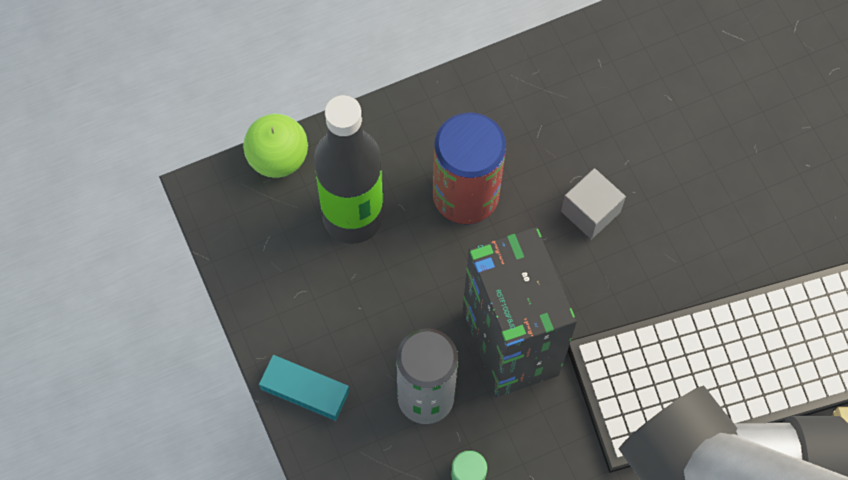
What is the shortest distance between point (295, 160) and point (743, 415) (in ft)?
1.609

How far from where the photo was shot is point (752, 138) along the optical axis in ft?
4.934

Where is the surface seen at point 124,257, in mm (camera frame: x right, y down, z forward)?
(-422, 25, 2094)

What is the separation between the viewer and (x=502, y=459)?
138.1cm

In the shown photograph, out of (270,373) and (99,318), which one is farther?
(99,318)

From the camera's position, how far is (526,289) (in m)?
1.268

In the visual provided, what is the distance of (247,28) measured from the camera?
2.230 metres

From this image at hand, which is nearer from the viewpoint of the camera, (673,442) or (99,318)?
(673,442)

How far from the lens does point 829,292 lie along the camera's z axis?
142.6 cm

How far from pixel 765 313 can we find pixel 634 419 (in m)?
0.168

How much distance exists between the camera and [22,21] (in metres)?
2.231

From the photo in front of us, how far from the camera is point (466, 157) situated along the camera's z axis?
1.359 metres

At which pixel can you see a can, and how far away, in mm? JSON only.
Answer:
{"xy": [468, 167], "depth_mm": 1356}

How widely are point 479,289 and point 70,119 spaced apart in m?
1.065

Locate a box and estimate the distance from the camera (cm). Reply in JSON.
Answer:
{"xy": [517, 311], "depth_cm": 126.1}

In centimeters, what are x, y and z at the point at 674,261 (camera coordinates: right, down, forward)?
(24.5, 2.1, 145.5)

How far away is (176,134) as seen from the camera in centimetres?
216.5

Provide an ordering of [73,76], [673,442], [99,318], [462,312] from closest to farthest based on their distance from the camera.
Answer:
[673,442], [462,312], [99,318], [73,76]

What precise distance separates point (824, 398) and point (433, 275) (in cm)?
38.7
